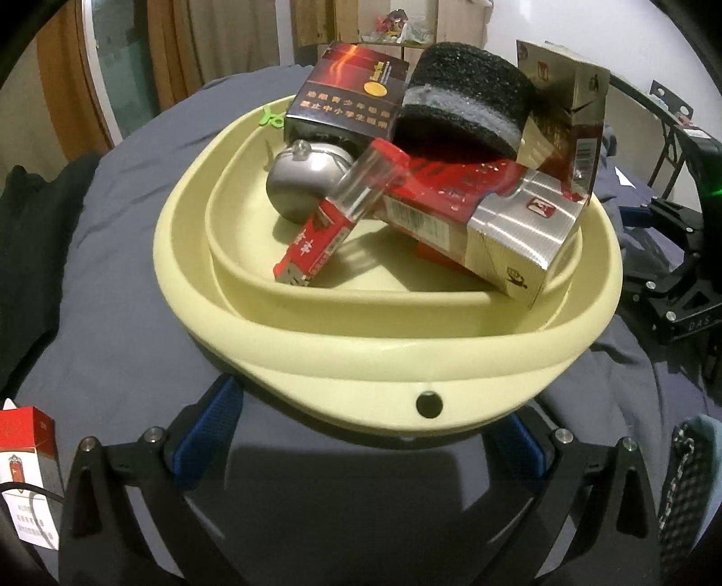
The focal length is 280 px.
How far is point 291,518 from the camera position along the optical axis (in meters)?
0.082

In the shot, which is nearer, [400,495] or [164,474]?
[164,474]

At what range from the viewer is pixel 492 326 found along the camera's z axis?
10.4 centimetres

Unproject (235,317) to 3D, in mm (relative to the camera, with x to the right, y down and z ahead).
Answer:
(-41, 6, 86)

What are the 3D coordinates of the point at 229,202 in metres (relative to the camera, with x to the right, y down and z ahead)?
(-0.082, -0.061, 0.157)

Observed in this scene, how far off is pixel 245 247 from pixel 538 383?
157 mm

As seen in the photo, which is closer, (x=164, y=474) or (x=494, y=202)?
(x=164, y=474)

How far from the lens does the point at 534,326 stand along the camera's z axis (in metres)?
0.107

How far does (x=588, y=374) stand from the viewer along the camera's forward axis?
0.344ft

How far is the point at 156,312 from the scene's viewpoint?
134 millimetres

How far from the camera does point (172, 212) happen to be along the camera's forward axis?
4.82 inches

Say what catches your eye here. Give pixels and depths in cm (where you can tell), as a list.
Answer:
- black sponge puck (465,99): 9.6 cm
- red-white cigarette pack (27,469)
- dark box (348,97): 12.1 cm
- silver bell (307,180): 12.3 cm
- clear-capped red lighter (334,217)
- pale yellow basin (280,334): 8.3 cm

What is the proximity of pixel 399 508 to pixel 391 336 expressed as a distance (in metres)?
0.069

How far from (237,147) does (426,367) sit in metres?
0.199

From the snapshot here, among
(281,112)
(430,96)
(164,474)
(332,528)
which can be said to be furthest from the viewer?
(281,112)

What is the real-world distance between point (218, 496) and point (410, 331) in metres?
0.107

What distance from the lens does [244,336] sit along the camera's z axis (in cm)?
8.4

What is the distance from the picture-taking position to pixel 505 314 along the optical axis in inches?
3.98
